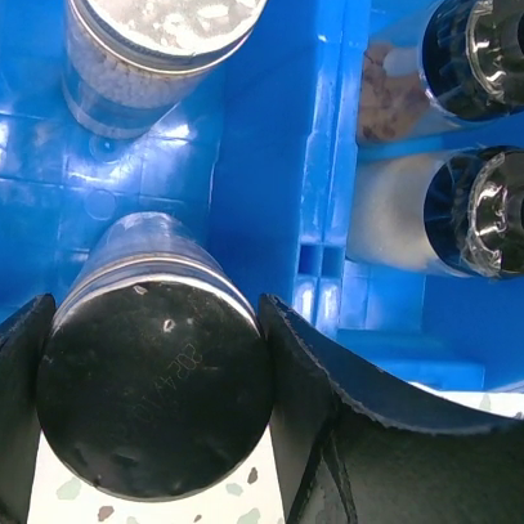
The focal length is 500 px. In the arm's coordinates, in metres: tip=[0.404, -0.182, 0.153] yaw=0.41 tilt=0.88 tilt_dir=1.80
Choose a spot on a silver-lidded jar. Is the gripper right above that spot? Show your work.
Silver-lidded jar: pixel (153, 386)
Where the gripper would land: (162, 301)
Gap right in the image ~ -0.009 m
Gap up in the image ~ -0.011 m
Image right, in the arm's axes = (cos(yaw), sin(yaw)) = (cos(0.41), sin(0.41)) = (0.917, 0.399)
Image up, in the arm's axes = (-sin(yaw), cos(yaw)) = (-0.399, 0.917)
Move = gap right * image right + gap up * image up = -0.009 * (0.917, 0.399) + (-0.011) * (-0.399, 0.917) = (-0.004, -0.014) m
New position = tip + move = (0.404, -0.182) + (-0.004, -0.014) = (0.400, -0.196) m
Distance to move = sqrt((-0.004)**2 + (-0.014)**2) = 0.015 m
Lined up (within 0.02 m)? 0.015 < 0.02, so yes
